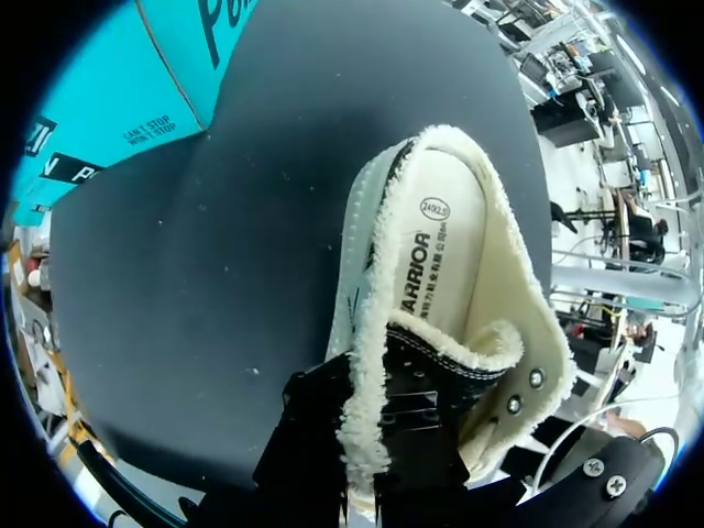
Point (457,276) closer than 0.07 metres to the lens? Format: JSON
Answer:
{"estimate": false}
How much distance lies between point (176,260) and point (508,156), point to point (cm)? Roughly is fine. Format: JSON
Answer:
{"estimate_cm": 37}
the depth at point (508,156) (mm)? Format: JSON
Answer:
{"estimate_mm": 231}
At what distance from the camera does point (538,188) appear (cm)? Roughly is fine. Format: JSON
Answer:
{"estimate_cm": 26}
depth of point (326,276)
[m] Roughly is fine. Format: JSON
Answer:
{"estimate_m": 0.17}
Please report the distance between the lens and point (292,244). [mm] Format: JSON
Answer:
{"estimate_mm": 161}
